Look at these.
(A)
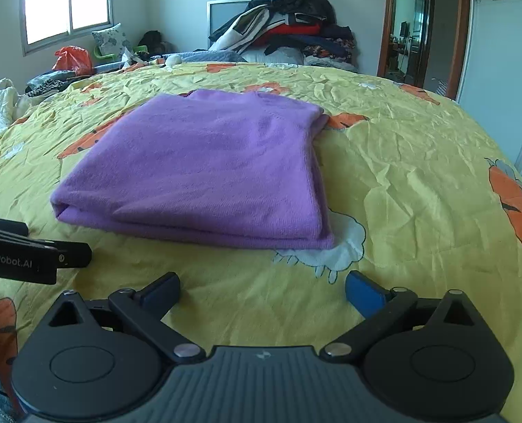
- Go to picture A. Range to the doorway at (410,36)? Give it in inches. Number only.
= 124.2
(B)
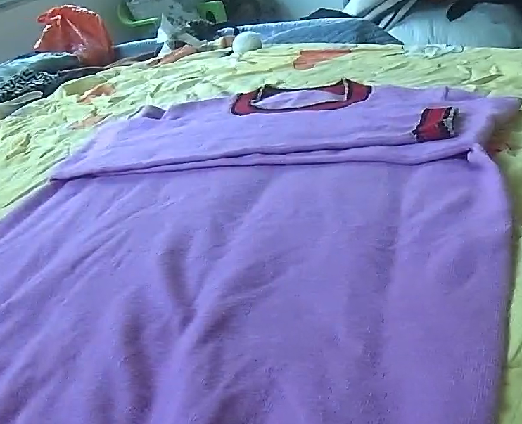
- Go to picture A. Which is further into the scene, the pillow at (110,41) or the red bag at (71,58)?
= pillow
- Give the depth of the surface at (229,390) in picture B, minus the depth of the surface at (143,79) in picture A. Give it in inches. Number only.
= -14.5
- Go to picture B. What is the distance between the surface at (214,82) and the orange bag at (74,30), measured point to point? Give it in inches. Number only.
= 49.5
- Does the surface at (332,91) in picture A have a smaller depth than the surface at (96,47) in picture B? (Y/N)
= Y
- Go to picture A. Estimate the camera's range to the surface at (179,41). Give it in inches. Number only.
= 95.9
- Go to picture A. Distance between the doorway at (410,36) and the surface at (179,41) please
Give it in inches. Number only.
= 149.4
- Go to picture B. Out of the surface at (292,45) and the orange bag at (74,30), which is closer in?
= surface at (292,45)
